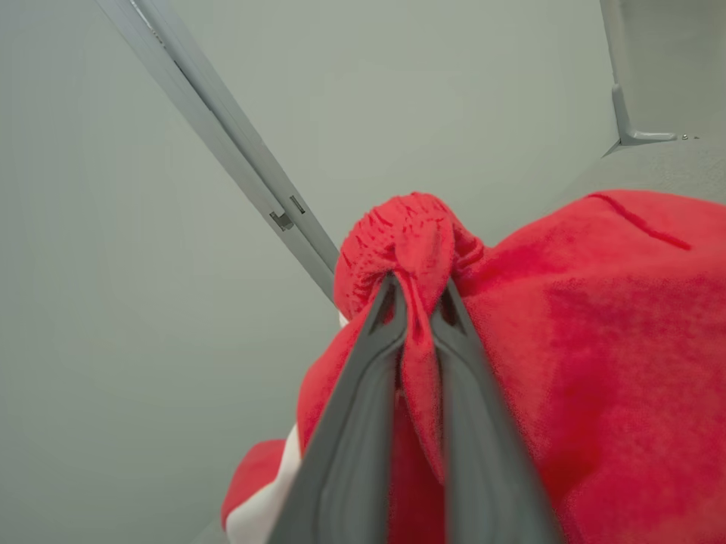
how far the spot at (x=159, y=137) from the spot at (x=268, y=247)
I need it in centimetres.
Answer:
about 20.1 centimetres
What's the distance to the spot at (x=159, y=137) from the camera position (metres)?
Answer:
about 0.493 metres
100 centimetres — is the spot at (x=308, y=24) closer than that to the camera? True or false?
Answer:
true
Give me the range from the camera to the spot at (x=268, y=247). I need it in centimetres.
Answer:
about 58.3 centimetres
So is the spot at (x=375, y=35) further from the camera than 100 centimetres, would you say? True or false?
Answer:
false
